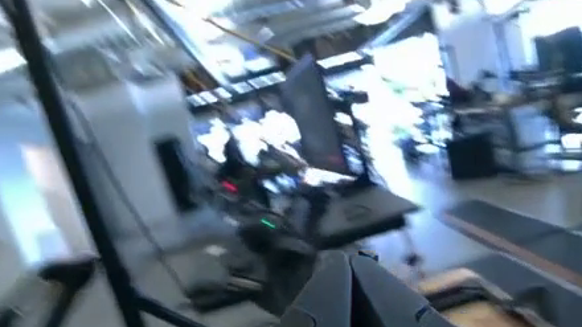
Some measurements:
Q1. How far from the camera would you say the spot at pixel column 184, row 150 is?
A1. Approx. 17.4 feet.

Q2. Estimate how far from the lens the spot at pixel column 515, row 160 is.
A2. Approx. 16.2 feet.

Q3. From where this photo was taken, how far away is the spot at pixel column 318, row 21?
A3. Approx. 18.1 feet.

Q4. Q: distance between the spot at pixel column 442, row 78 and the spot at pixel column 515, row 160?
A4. Approx. 4.4 feet.

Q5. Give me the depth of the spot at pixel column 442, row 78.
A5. Approx. 17.6 feet.

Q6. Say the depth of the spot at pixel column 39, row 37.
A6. Approx. 2.6 feet.

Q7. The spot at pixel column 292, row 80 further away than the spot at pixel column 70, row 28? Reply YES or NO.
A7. NO.

